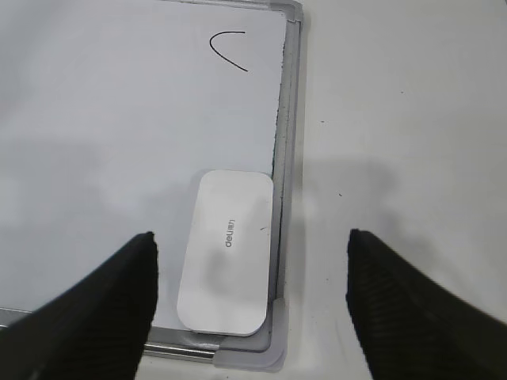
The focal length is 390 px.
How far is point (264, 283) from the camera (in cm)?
26.8
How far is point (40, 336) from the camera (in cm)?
6.8
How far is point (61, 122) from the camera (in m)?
0.390
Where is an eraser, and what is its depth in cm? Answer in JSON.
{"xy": [225, 264], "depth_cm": 27.3}
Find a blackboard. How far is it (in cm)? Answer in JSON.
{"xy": [284, 119], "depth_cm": 40.6}
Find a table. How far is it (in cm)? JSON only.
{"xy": [412, 119], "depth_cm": 42.0}
